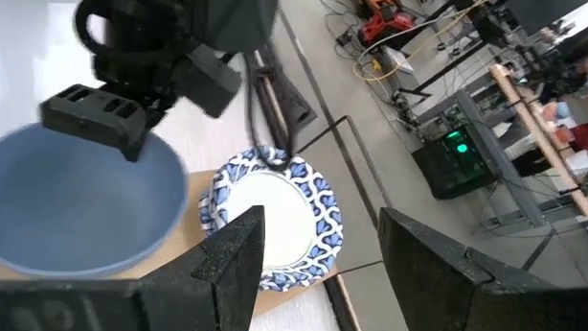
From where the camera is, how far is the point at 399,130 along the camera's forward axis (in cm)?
278.9

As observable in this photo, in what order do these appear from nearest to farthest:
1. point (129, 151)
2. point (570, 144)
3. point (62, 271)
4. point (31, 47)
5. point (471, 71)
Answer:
point (62, 271)
point (129, 151)
point (31, 47)
point (570, 144)
point (471, 71)

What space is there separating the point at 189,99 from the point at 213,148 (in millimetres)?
238

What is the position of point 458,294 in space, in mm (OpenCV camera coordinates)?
(34, 26, 63)

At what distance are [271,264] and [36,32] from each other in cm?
43.8

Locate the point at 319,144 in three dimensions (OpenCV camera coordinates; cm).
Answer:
(16.7, -13.9, 202.9)

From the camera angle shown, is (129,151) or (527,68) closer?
(129,151)

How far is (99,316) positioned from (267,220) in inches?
14.82

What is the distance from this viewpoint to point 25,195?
0.800 feet

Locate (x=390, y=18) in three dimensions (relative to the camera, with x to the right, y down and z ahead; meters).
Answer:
(0.929, -1.414, 2.946)

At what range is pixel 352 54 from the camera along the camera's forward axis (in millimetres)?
2954

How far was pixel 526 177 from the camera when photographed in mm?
2331

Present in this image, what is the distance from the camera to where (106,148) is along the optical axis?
0.959 feet

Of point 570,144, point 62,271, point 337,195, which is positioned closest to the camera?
point 62,271

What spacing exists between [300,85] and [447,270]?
87.29 inches

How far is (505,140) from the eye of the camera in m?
2.37

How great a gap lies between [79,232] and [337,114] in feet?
7.11

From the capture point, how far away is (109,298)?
3.3cm

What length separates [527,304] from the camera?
4.7 centimetres

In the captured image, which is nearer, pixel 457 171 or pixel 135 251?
pixel 135 251

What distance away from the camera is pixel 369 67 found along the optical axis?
3013mm

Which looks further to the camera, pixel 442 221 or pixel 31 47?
pixel 442 221

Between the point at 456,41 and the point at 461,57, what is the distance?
0.28 meters
